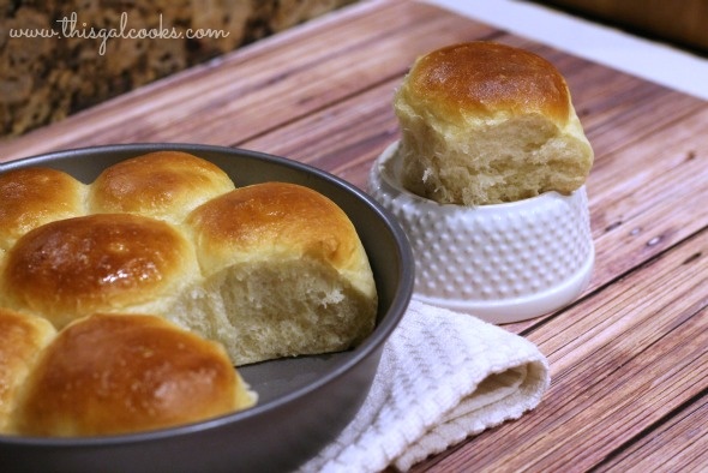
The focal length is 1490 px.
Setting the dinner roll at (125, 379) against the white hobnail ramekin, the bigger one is the white hobnail ramekin.
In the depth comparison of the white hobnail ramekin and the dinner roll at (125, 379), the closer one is the dinner roll.
